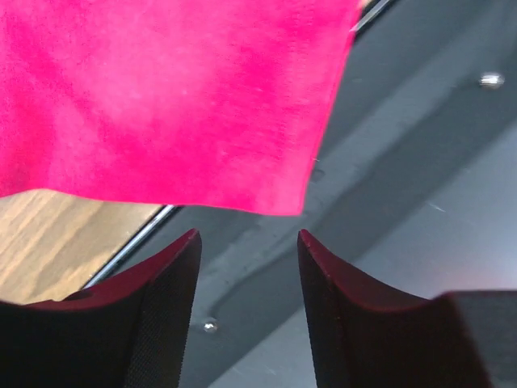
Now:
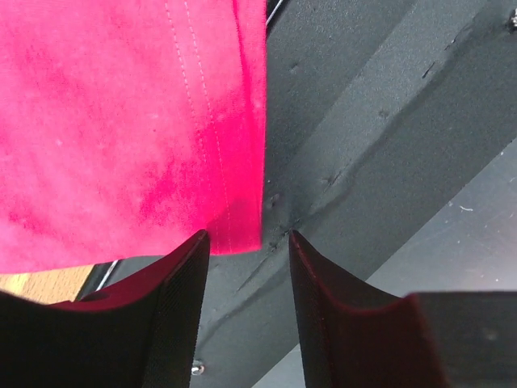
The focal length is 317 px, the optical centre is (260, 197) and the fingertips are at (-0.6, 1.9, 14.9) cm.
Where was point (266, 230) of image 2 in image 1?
[306, 200]
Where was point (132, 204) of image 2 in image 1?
[215, 156]
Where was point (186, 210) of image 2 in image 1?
[253, 171]
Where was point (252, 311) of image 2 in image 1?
[274, 273]
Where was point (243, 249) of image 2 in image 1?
[287, 212]
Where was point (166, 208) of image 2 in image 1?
[239, 165]
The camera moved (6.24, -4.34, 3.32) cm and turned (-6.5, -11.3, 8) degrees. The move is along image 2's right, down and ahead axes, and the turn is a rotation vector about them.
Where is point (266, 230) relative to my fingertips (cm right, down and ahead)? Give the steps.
Same point in image 1: (306, 200)
Lens distortion: small
Corrected for the turn = (306, 200) rotated by (6.5, 11.3, -8) degrees = (370, 152)
Parallax in x = 370 - 266 = 104 px
Pixels from centre = 370 - 260 = 110 px
Depth = (focal length * move right - pixels from centre * move ahead) / parallax = (317 * 6.24 - 110 * 3.32) / 104 = (1978.08 - 365.2) / 104 = 1612.88 / 104 = 15.5 cm
Right of the camera = (x - centre x) * depth / focal length = (266 - 260) * 15.5 / 317 = 0.3 cm
Down from the camera = (y - centre y) * depth / focal length = (230 - 197) * 15.5 / 317 = 1.6 cm
Offset = (right, down, depth) - fingertips = (0.3, 1.6, 15.5) - (-0.6, 1.9, 14.9) = (0.9, -0.3, 0.6) cm
Is that point where the fingertips would close? maybe
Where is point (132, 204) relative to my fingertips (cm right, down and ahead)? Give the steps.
Same point in image 1: (215, 156)
Lens distortion: small
Corrected for the turn = (215, 156) rotated by (6.5, 11.3, -8) degrees = (270, 122)
Parallax in x = 270 - 132 = 138 px
Pixels from centre = 270 - 260 = 10 px
Depth = (focal length * move right - pixels from centre * move ahead) / parallax = (317 * 6.24 - 10 * 3.32) / 138 = (1978.08 - 33.2) / 138 = 1944.88 / 138 = 14.1 cm
Right of the camera = (x - centre x) * depth / focal length = (132 - 260) * 14.1 / 317 = -5.7 cm
Down from the camera = (y - centre y) * depth / focal length = (204 - 197) * 14.1 / 317 = 0.3 cm
Offset = (right, down, depth) - fingertips = (-5.7, 0.3, 14.1) - (-0.6, 1.9, 14.9) = (-5.1, -1.6, -0.8) cm
Is that point where the fingertips would close? no
